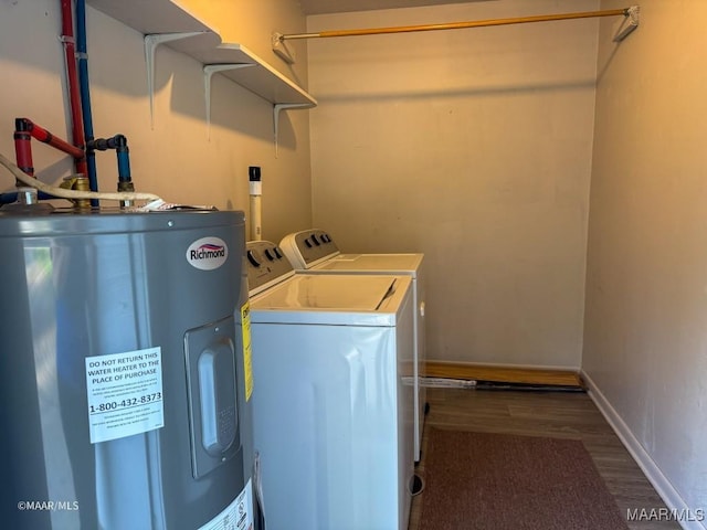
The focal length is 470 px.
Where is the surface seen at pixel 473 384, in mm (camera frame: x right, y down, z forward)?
(772, 772, 3031)

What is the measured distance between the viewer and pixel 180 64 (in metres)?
1.64

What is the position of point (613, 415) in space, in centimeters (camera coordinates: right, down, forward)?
(137, 80, 249)

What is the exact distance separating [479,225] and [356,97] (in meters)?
1.21

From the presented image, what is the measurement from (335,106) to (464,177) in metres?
1.01

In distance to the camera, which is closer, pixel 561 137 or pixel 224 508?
pixel 224 508

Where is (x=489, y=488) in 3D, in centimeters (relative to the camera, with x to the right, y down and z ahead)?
(58, 95, 200)

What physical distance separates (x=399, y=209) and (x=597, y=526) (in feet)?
6.91

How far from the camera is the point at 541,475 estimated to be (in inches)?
81.7

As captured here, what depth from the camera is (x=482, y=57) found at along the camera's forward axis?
119 inches

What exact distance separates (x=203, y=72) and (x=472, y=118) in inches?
74.1

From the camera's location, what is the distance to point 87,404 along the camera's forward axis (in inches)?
25.5

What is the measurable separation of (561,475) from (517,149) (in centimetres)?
195

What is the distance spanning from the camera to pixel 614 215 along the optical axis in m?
2.53

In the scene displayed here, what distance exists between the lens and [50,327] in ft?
2.06

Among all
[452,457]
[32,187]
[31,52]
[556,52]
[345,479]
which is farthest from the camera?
[556,52]

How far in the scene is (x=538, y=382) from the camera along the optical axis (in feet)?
9.82

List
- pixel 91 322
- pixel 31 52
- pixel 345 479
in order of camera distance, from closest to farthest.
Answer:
1. pixel 91 322
2. pixel 31 52
3. pixel 345 479

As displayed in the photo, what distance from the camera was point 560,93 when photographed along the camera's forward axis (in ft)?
9.71

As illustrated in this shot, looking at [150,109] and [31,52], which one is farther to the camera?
[150,109]

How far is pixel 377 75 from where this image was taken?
10.4 feet

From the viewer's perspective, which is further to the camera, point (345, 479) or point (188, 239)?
point (345, 479)

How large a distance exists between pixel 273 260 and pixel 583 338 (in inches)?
89.4
